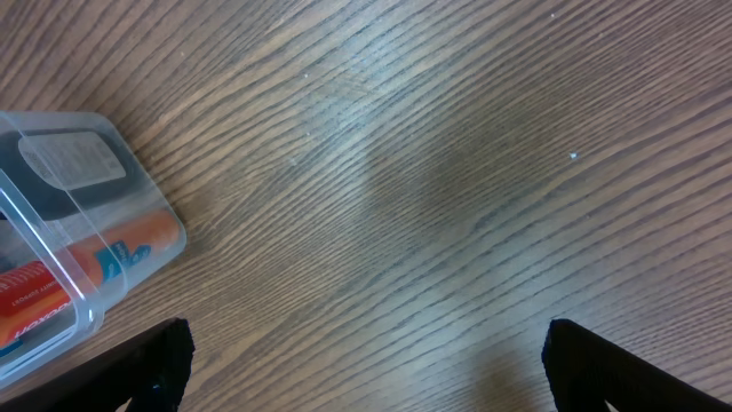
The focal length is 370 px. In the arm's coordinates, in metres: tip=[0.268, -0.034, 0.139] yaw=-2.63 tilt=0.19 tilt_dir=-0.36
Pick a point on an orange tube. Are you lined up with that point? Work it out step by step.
Orange tube: pixel (34, 298)
Spot straight below the gripper: (392, 194)
Offset right in the picture ≈ -0.161 m
Offset up in the picture ≈ -0.030 m
Picture right, in the arm's axes = (cos(yaw), sin(yaw)) = (cos(-2.63), sin(-2.63)) = (-0.872, -0.490)
Picture up, in the arm's axes = (-sin(yaw), cos(yaw)) = (0.490, -0.872)
Move = offset right · picture right + offset up · picture up = -0.161 · (-0.872, -0.490) + (-0.030) · (0.490, -0.872) = (0.126, 0.105) m
Goal = tip + move = (0.268, -0.034) + (0.126, 0.105) = (0.394, 0.071) m
Length of the move = √(0.126² + 0.105²) = 0.164 m
Lined up (within 0.02 m)? 0.164 ≥ 0.02, so no
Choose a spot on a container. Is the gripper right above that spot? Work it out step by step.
Container: pixel (93, 232)
Spot straight below the gripper: (392, 194)
Offset right in the picture ≈ -0.160 m
Offset up in the picture ≈ -0.011 m
Picture right, in the arm's axes = (cos(yaw), sin(yaw)) = (cos(-2.63), sin(-2.63)) = (-0.872, -0.490)
Picture up, in the arm's axes = (-sin(yaw), cos(yaw)) = (0.490, -0.872)
Move = offset right · picture right + offset up · picture up = -0.160 · (-0.872, -0.490) + (-0.011) · (0.490, -0.872) = (0.134, 0.088) m
Goal = tip + move = (0.268, -0.034) + (0.134, 0.088) = (0.402, 0.054) m
Length of the move = √(0.134² + 0.088²) = 0.160 m
Lined up (within 0.02 m)? 0.160 ≥ 0.02, so no
